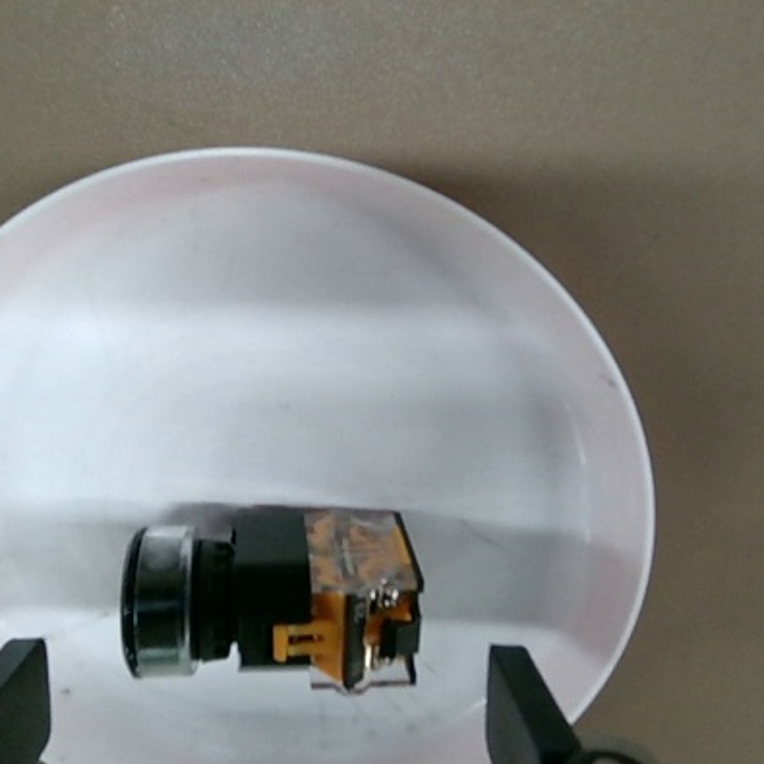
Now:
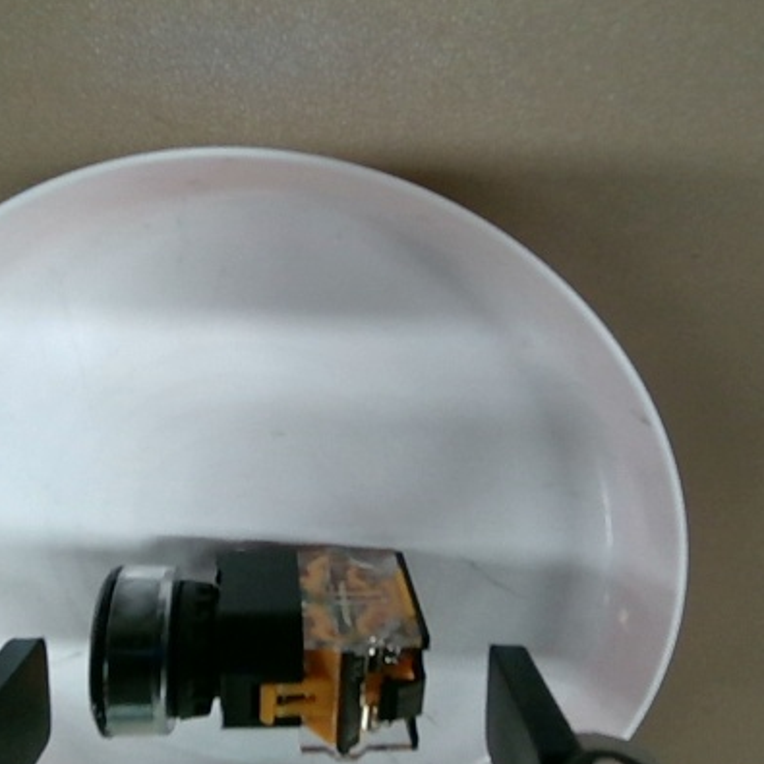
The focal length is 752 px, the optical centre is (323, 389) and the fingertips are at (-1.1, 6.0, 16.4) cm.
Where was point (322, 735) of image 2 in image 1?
[329, 673]
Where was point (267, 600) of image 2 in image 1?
[278, 554]
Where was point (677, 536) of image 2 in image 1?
[646, 495]
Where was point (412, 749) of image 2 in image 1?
[411, 685]
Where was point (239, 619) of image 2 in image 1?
[253, 570]
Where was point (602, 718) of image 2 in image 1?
[583, 660]
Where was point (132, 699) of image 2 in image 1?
[159, 642]
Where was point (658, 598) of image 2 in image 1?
[629, 551]
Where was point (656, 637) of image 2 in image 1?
[629, 585]
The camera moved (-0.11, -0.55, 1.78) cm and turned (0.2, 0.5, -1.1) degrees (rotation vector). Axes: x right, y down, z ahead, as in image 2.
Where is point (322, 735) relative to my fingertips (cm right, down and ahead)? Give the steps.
In image 1: (329, 673)
Lens distortion: small
Corrected for the turn = (329, 673) rotated by (-0.2, -0.5, 1.1) degrees = (317, 676)
Disparity in y = 676 − 735 = -59 px
Pixels from centre = 676 − 389 = 287 px
Depth = (focal length × move down − pixels from centre × move ahead) / disparity = (752 × (-0.55) − 287 × 1.78) / (-59) = (-413.6 − 510.86) / (-59) = -924.46 / (-59) = 15.7 cm
Right of the camera = (x − centre x) × depth / focal length = (322 − 323) × 15.7 / 752 = 0.0 cm
Down from the camera = (y − centre y) × depth / focal length = (735 − 389) × 15.7 / 752 = 7.2 cm
From the fingertips = (right, down, depth) − fingertips = (0.0, 7.2, 15.7) − (-1.1, 6.0, 16.4) = (1.1, 1.2, -0.7) cm
Would the fingertips close on that exact spot? maybe
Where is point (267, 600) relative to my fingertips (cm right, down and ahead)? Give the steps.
In image 1: (278, 554)
Lens distortion: small
Corrected for the turn = (278, 554) rotated by (-0.2, -0.5, 1.1) degrees = (268, 556)
Disparity in y = 556 − 600 = -44 px
Pixels from centre = 556 − 389 = 167 px
Depth = (focal length × move down − pixels from centre × move ahead) / disparity = (752 × (-0.55) − 167 × 1.78) / (-44) = (-413.6 − 297.26) / (-44) = -710.86 / (-44) = 16.2 cm
Right of the camera = (x − centre x) × depth / focal length = (267 − 323) × 16.2 / 752 = -1.2 cm
Down from the camera = (y − centre y) × depth / focal length = (600 − 389) × 16.2 / 752 = 4.5 cm
From the fingertips = (right, down, depth) − fingertips = (-1.2, 4.5, 16.2) − (-1.1, 6.0, 16.4) = (-0.1, -1.5, -0.2) cm
Would the fingertips close on that exact spot? maybe
